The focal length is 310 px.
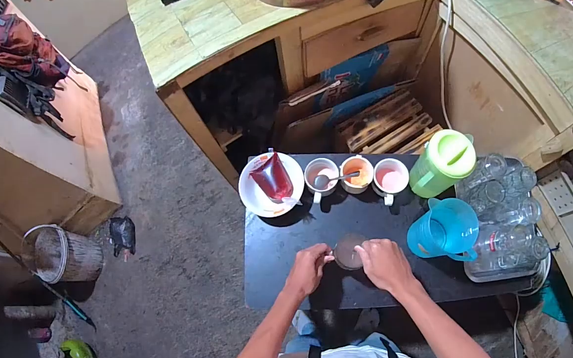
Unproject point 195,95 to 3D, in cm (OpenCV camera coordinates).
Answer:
(-23.4, -21.4, 73.1)

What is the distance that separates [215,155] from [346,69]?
464 millimetres

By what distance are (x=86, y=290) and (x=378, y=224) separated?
1981 mm

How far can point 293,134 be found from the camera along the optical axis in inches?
35.40

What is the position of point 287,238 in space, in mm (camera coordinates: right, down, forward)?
(1, 145, 741)

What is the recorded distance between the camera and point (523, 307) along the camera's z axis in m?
1.00

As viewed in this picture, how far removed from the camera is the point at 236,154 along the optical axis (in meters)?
0.93

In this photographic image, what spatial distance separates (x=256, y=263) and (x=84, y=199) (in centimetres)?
116.0

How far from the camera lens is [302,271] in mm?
576

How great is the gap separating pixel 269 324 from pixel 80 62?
119.89 inches

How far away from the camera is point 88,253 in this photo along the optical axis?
1.36 meters

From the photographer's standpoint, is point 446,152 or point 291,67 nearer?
point 446,152

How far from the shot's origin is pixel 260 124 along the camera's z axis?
0.86 m

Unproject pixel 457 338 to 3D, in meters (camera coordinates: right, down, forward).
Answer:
(0.257, 0.244, 0.365)

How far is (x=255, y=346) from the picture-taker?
407 millimetres

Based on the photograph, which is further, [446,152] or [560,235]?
[560,235]

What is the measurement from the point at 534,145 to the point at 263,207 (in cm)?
76.5

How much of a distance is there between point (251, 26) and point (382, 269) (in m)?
0.56

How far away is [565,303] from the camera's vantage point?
97.1 cm

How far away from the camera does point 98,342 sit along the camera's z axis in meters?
1.29
